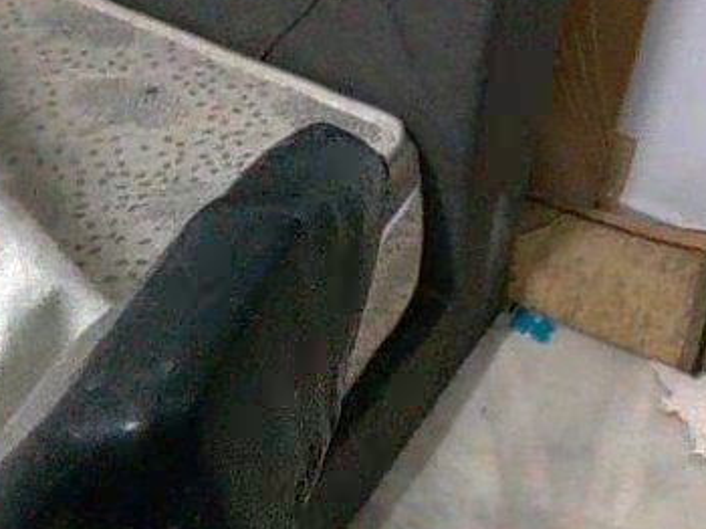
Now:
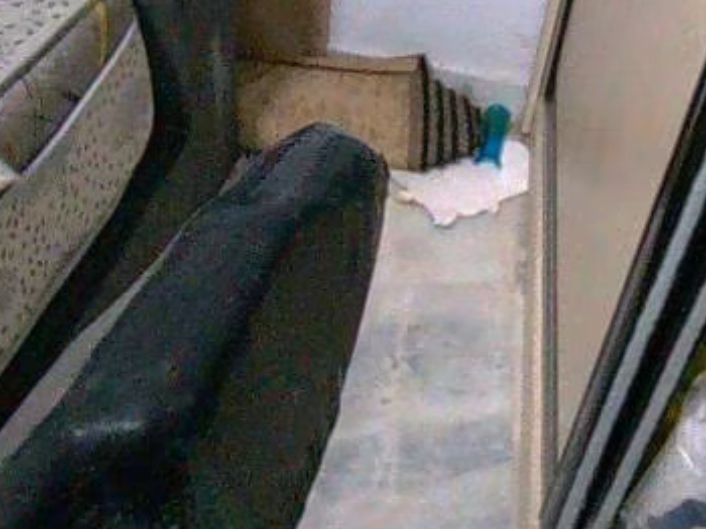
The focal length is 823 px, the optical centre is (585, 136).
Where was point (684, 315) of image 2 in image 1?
out of view
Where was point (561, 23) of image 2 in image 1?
out of view
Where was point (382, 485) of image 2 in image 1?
out of view
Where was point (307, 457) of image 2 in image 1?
on the gripper
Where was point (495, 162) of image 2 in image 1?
out of view
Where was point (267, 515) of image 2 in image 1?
on the gripper
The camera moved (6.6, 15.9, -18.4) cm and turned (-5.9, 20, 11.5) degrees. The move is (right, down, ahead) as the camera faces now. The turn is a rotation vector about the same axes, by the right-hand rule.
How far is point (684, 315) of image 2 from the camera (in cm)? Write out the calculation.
Match in image 1: out of view, so can't triangulate
Depth by eye ≈ 59.3 cm
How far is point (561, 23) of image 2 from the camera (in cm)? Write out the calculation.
Match in image 1: out of view, so can't triangulate
Depth by eye ≈ 139.2 cm
